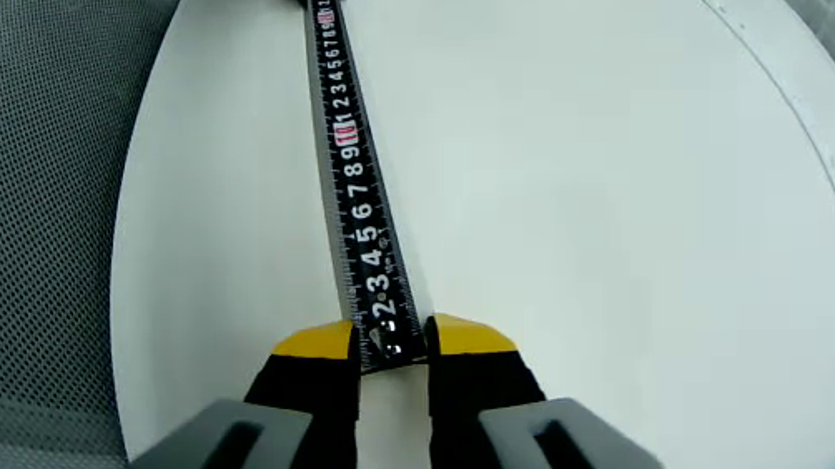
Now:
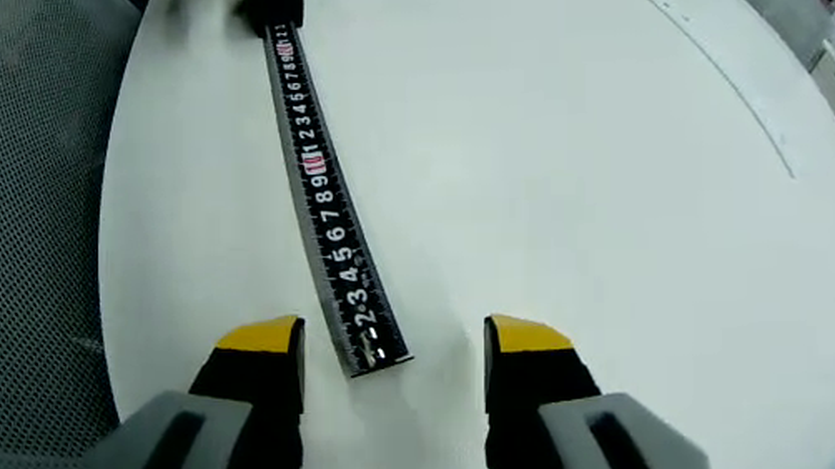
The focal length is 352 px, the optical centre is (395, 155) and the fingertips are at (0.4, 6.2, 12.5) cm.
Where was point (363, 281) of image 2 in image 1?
[386, 266]
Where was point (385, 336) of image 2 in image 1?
[404, 331]
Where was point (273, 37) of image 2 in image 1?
[314, 5]
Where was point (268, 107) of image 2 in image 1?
[302, 77]
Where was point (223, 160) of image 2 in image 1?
[251, 128]
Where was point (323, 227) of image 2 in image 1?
[348, 202]
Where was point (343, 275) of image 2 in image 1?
[365, 257]
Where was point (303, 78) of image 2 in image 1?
[342, 44]
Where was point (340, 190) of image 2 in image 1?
[371, 162]
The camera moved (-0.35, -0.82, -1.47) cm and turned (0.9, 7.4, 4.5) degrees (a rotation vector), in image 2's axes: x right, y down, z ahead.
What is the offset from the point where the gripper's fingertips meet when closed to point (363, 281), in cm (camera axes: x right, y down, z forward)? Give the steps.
In image 1: (386, 266)
Lens distortion: too large to triangulate
Estimated depth ≈ 13.9 cm
Right of the camera ≈ -1.3 cm
Down from the camera ≈ 5.2 cm
From the fingertips = (right, down, depth) − fingertips = (-1.3, 5.2, 13.9) − (0.4, 6.2, 12.5) = (-1.7, -1.0, 1.4) cm
Would closing now pinch that exact spot? maybe
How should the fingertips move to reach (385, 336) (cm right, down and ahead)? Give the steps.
In image 1: (404, 331)
Lens distortion: too large to triangulate
Estimated depth ≈ 12.6 cm
Right of the camera ≈ -0.4 cm
Down from the camera ≈ 7.1 cm
From the fingertips = (right, down, depth) − fingertips = (-0.4, 7.1, 12.6) − (0.4, 6.2, 12.5) = (-0.8, 0.9, 0.1) cm
Would closing now pinch that exact spot? yes
